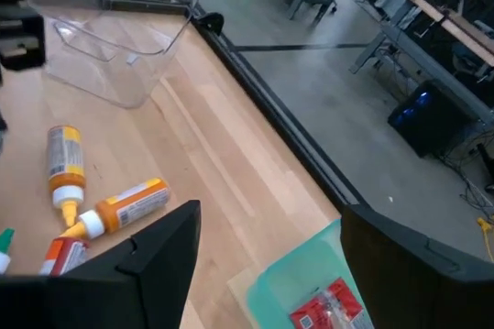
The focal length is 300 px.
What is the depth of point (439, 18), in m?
2.37
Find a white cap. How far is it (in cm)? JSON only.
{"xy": [68, 192], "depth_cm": 30.3}
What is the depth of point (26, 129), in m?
0.35
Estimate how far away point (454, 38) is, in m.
2.49
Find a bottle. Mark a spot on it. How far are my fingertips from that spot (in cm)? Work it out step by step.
Where the fingertips would meet: pixel (274, 212), depth ≈ 10.9 cm
Bottle: pixel (127, 206), depth ≈ 31.7 cm
Ahead = object depth - fingertip depth = 31.7 - 10.9 = 20.8 cm
Right of the fingertips ≈ -13.6 cm
Down from the fingertips ≈ 2.9 cm
Distance = √(ahead² + right² + down²) = √(20.8² + (-13.6)² + 2.9²) = 25.0 cm
